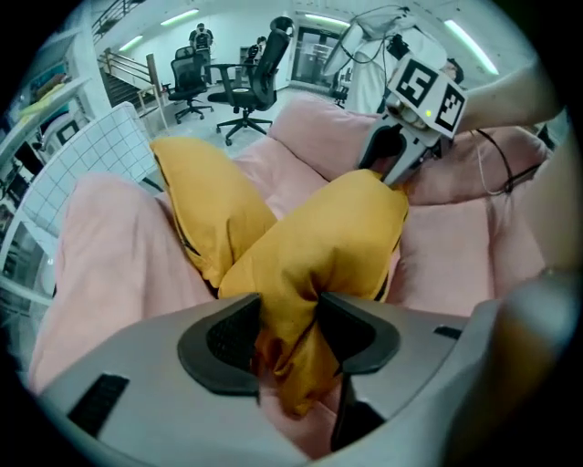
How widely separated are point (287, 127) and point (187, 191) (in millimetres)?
320

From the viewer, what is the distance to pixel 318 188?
0.337 m

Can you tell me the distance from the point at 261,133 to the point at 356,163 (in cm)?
141.1

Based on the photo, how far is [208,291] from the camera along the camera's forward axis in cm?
14.4

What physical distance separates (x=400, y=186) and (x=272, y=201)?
283mm

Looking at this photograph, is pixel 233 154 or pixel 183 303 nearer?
pixel 183 303

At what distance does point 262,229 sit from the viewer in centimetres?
20.1

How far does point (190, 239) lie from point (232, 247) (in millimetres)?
59

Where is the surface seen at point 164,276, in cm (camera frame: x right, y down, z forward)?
(-11.8, 4.2, 9.8)

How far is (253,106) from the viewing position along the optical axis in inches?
35.76

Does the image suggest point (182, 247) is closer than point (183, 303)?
No

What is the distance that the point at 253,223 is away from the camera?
18.8 centimetres

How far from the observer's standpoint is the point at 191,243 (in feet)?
0.504

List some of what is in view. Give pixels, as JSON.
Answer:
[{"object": "white grid panel", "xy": [87, 160]}]

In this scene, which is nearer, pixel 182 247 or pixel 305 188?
pixel 182 247

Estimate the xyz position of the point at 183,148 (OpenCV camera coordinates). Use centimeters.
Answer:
(-20.1, -15.8, 19.0)

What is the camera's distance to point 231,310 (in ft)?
0.202

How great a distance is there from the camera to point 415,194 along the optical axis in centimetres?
20.8
